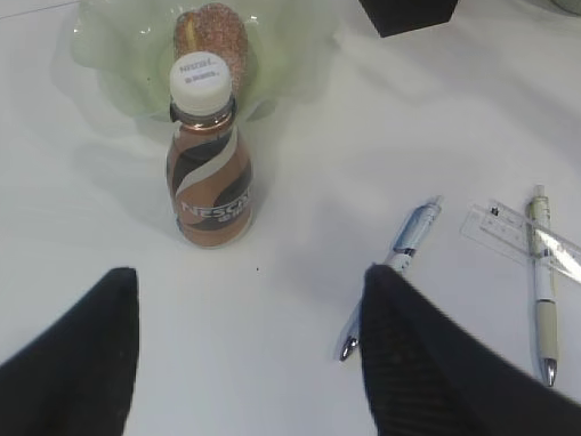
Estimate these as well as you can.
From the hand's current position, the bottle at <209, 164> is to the left.
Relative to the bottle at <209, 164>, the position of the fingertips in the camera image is lower.
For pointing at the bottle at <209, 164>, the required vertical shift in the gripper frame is down.
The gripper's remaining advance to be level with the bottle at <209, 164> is 7.9 in.
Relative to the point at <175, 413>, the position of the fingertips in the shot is higher.
